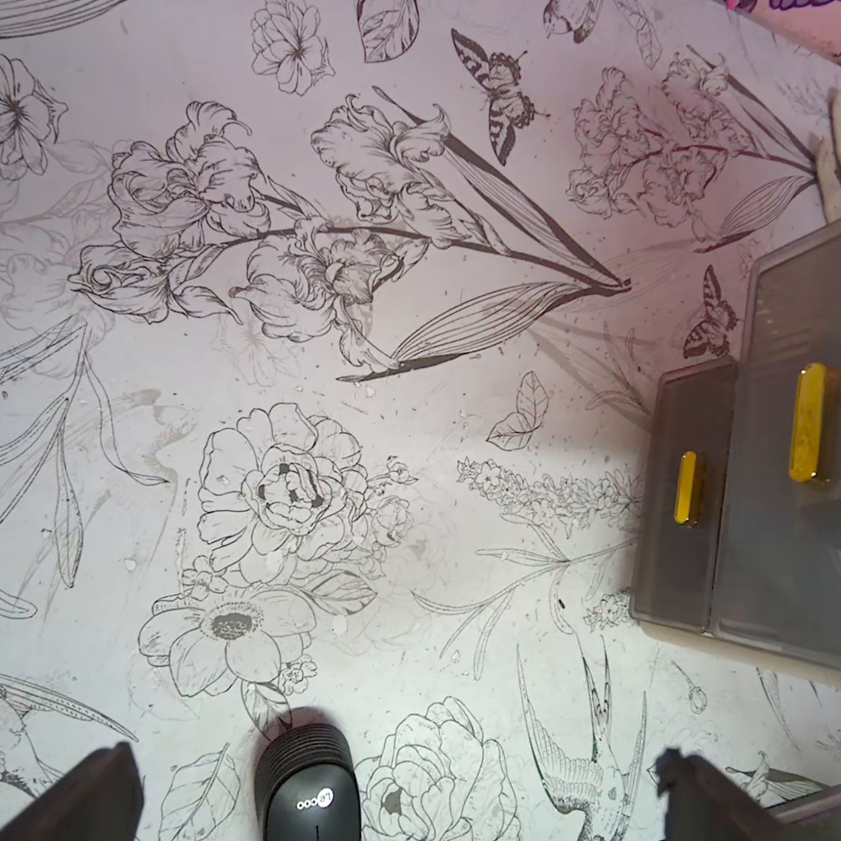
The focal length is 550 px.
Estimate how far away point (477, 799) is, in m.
0.382
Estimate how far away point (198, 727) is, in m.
0.317
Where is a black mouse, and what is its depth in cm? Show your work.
Pixel: (308, 794)
Endpoints: (261, 824), (360, 810)
Size in pixels = √((360 - 261)² + (824 - 810)²) = 100 px
True size ≈ 5.6 cm
Distance = focal length · true size / size in pixels = 550 · 5.6 / 100 = 30.8 cm
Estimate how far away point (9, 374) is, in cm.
29.2
